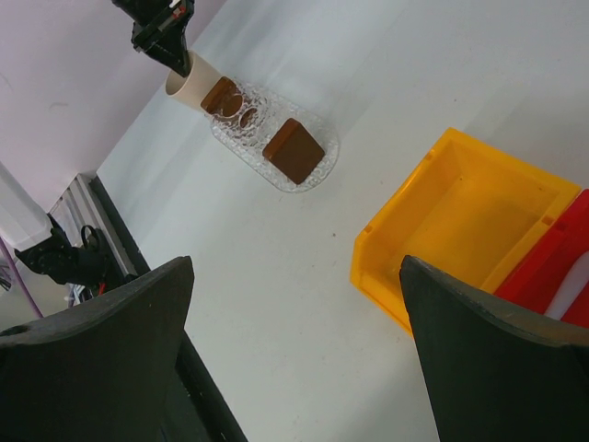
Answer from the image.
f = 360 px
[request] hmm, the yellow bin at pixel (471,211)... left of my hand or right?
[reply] Right.
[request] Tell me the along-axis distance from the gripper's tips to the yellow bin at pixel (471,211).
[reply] Approximately 0.166 m.
